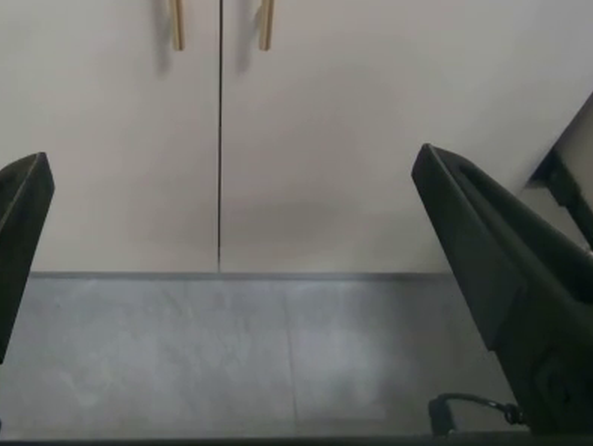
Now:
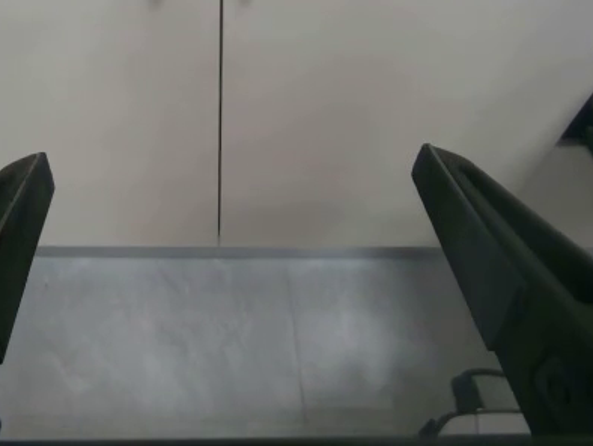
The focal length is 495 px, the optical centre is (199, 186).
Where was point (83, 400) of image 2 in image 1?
[93, 413]
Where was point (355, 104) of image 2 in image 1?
[342, 152]
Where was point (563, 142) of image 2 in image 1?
[532, 183]
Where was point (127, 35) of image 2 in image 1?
[137, 96]
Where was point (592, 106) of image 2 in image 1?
[557, 150]
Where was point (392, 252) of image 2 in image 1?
[381, 276]
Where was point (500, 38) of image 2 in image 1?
[470, 99]
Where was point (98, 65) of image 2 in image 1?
[111, 120]
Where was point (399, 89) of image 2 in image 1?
[381, 140]
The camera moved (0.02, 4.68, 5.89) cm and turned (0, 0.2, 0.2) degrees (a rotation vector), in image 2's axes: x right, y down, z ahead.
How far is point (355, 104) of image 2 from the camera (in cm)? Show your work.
Match in image 1: (342, 152)
Lens distortion: small
Corrected for the turn = (342, 152) rotated by (0, -0.2, -0.2) degrees = (340, 152)
Shift in y = 152 − 104 = 48 px
Pixels from centre = 152 − 186 = -34 px
Depth = (focal length × move down − pixels from centre × move ahead) / shift = (495 × 4.68 − (-34) × 5.89) / 48 = (2316.6 − (-200.26)) / 48 = 2516.86 / 48 = 52.4 cm
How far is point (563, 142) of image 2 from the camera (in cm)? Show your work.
Match in image 1: (532, 183)
Lens distortion: small
Corrected for the turn = (532, 183) rotated by (0, -0.2, -0.2) degrees = (529, 182)
Shift in y = 182 − 142 = 40 px
Pixels from centre = 182 − 186 = -4 px
Depth = (focal length × move down − pixels from centre × move ahead) / shift = (495 × 4.68 − (-4) × 5.89) / 40 = (2316.6 − (-23.56)) / 40 = 2340.16 / 40 = 58.5 cm
